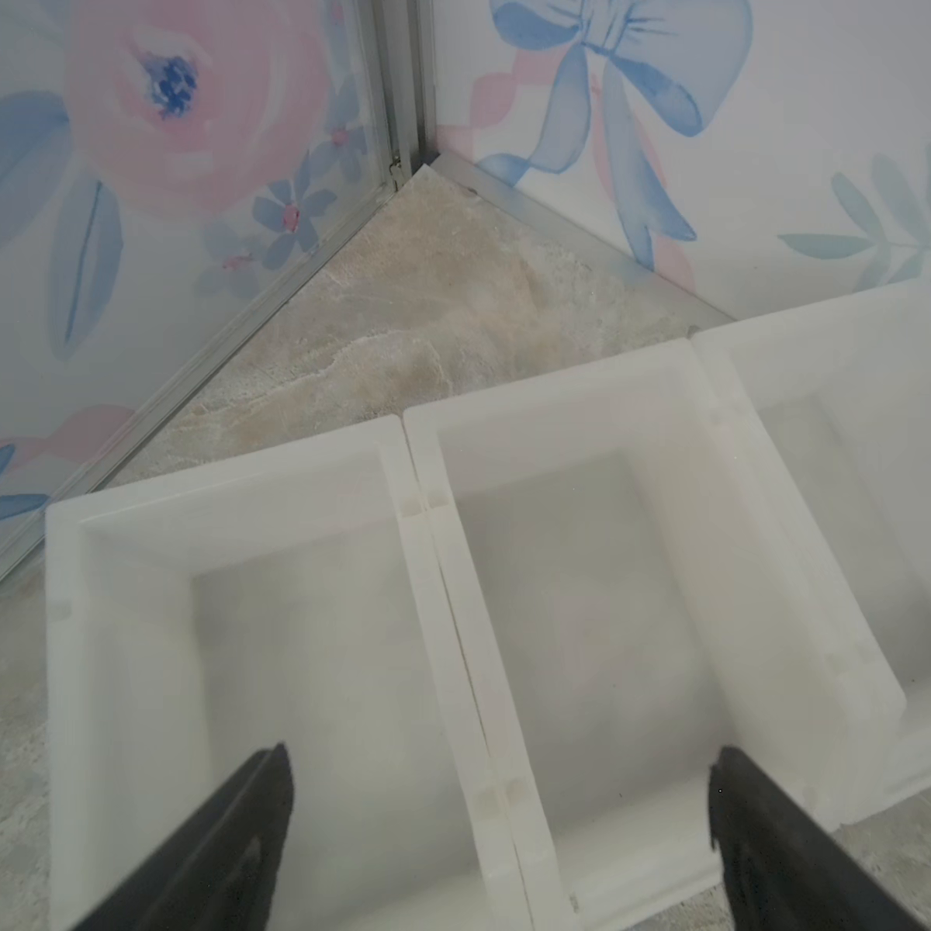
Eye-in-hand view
Before approaching the containers at 426,483, the arm must first move 1.0 inches left and 0.1 inches up.
In the gripper's forward direction, the gap from the tips to the containers at 426,483 measures 4.1 inches.
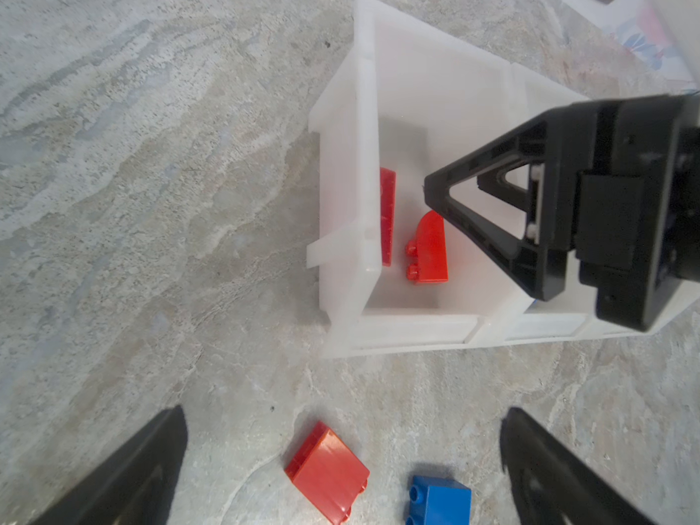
Before approaching the small blue brick at 438,501, the arm must first move 2.5 inches right and 6.0 inches down.
In the gripper's forward direction, the gap from the tips to the sloped red brick at 326,476 measures 2.0 inches.
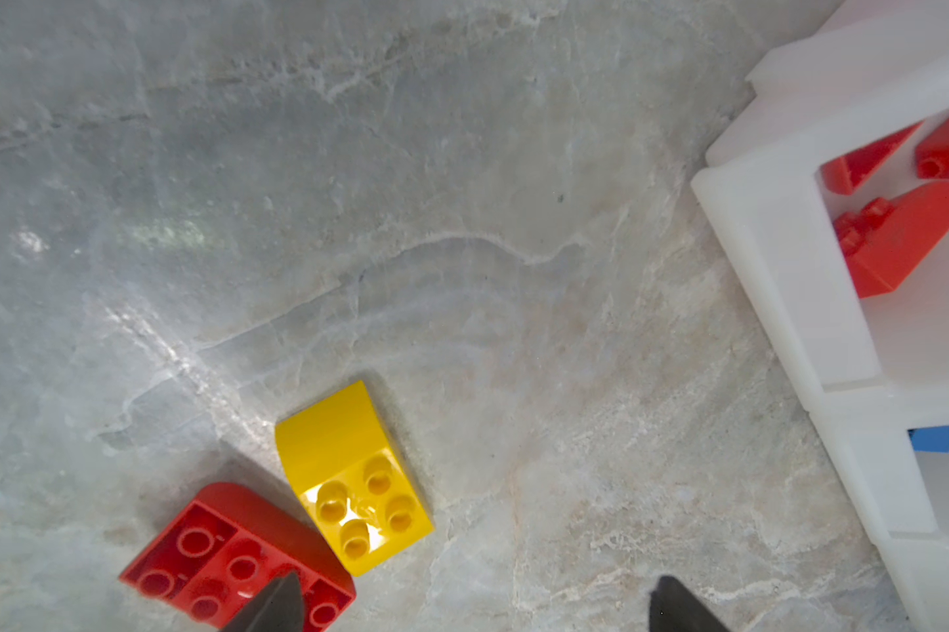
In the gripper's forward direction, the gap from the tips to the red brick at 209,552 measures 1.4 inches.
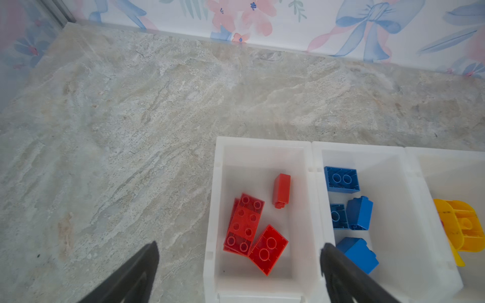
In the gripper's forward direction, the gap from the tips to the boxy white plastic containers at 262,143 measures 5.3 inches.
